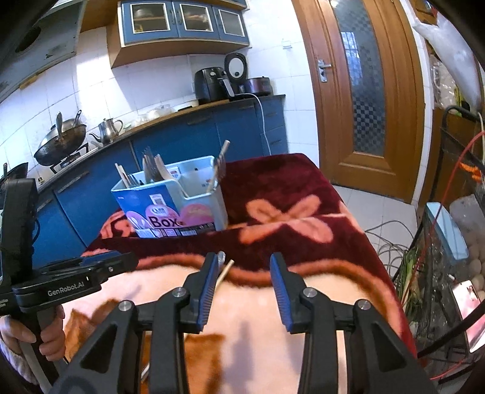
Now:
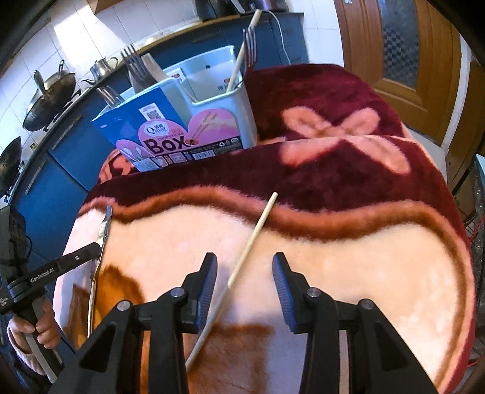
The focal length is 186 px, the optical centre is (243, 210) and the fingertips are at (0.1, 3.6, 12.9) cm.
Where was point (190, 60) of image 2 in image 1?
[185, 162]
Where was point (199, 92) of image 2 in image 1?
[188, 187]
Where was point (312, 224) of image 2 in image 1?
[253, 278]
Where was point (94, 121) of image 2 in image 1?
[114, 191]
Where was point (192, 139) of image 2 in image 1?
[181, 221]
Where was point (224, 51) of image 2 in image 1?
[207, 160]
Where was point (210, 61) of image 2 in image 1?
[198, 165]
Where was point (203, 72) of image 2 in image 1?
[192, 173]
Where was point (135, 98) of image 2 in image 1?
[148, 188]
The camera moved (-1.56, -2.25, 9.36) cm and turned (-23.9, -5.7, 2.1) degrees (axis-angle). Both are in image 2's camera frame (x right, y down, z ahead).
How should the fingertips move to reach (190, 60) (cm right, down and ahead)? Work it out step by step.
Match in image 1: (185, 162)
Lens distortion: too large to triangulate
Depth ≈ 15.3 cm
Right of the camera ≈ -5.9 cm
Down from the camera ≈ -17.0 cm
Offset = (right, down, depth) - fingertips = (-5.9, -17.0, 15.3) - (0.1, 3.6, 12.9) = (-6.0, -20.6, 2.4) cm
Would the fingertips close on that exact spot? no
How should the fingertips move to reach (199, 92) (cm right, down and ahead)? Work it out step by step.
Match in image 1: (188, 187)
Lens distortion: too large to triangulate
Depth ≈ 18.9 cm
Right of the camera ≈ -5.4 cm
Down from the camera ≈ -14.3 cm
Offset = (right, down, depth) - fingertips = (-5.4, -14.3, 18.9) - (0.1, 3.6, 12.9) = (-5.5, -17.9, 6.0) cm
Would the fingertips close on that exact spot? no
